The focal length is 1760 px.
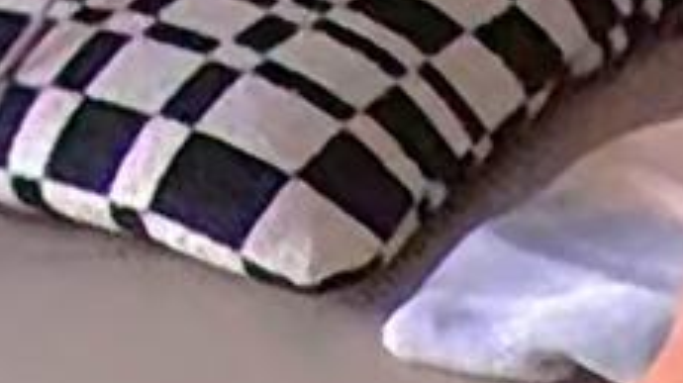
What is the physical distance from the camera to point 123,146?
692 millimetres

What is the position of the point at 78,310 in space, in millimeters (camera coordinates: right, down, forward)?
(-107, 48, 717)

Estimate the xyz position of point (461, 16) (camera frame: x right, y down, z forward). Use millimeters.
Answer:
(54, -79, 800)

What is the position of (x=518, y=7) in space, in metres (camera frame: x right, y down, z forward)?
(0.082, -0.086, 0.826)

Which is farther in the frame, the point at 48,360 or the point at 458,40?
the point at 458,40

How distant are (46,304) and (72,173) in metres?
0.058

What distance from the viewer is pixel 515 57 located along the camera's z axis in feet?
2.654

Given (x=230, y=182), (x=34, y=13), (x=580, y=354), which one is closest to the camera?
(x=580, y=354)

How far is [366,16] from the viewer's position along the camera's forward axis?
776 millimetres

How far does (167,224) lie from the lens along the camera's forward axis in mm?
665

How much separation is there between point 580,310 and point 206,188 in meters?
0.153

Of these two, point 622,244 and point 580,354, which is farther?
point 622,244

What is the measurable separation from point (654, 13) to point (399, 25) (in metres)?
0.181

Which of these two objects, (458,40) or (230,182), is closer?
(230,182)

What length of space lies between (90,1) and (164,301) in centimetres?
13.7

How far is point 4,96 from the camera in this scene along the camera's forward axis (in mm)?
731

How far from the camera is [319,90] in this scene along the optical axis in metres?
0.719

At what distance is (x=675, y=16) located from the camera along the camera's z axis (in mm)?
905

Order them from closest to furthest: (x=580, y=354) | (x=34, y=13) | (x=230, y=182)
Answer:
(x=580, y=354), (x=230, y=182), (x=34, y=13)

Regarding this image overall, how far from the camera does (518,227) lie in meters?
0.700

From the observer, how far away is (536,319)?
618 millimetres

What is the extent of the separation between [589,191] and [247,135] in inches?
5.91

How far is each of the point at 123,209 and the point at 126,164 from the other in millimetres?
17
